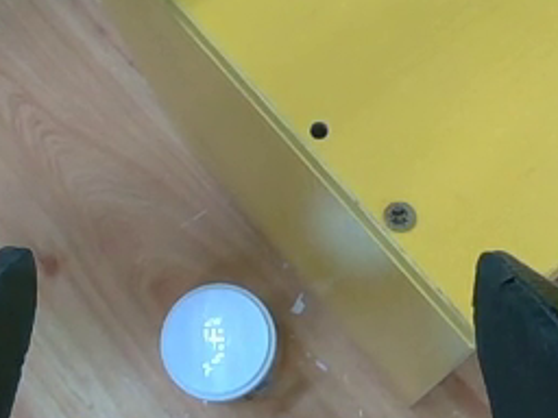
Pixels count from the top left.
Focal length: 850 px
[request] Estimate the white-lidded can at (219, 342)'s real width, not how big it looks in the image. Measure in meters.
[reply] Edge to edge, the white-lidded can at (219, 342) spans 0.066 metres.
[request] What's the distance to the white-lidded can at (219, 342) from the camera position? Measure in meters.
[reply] From where the picture was taken, the white-lidded can at (219, 342) is about 0.486 metres away.
